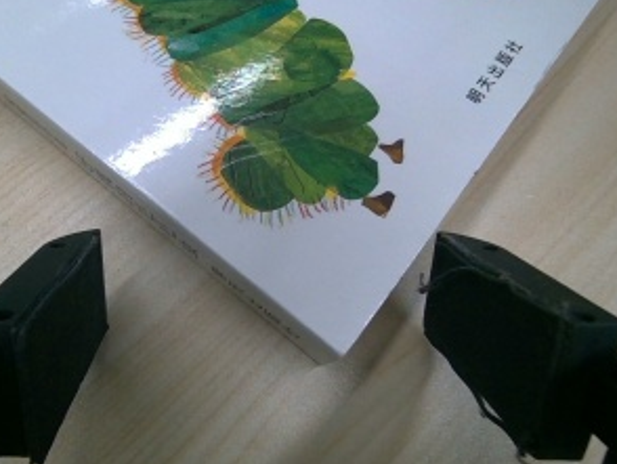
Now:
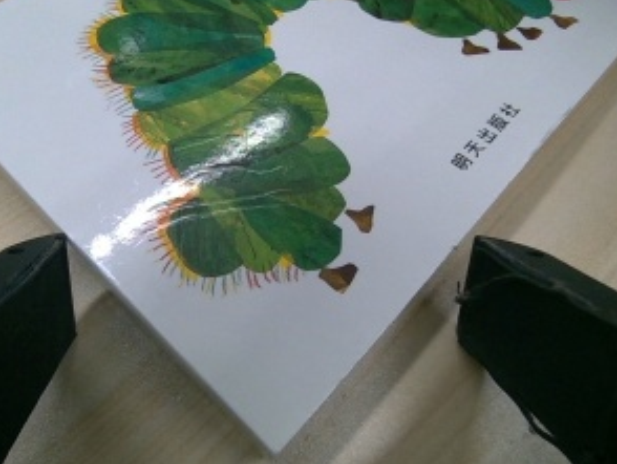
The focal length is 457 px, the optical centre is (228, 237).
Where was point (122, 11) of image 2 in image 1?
out of view
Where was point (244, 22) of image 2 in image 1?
out of view
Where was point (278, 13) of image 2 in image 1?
out of view
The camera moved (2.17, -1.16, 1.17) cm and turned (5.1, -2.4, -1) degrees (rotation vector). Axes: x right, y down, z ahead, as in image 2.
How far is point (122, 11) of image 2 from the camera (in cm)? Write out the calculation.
Match in image 1: out of view, so can't triangulate
Depth ≈ 11.7 cm
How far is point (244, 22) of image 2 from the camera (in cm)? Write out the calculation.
Match in image 1: out of view, so can't triangulate
Depth ≈ 11.5 cm
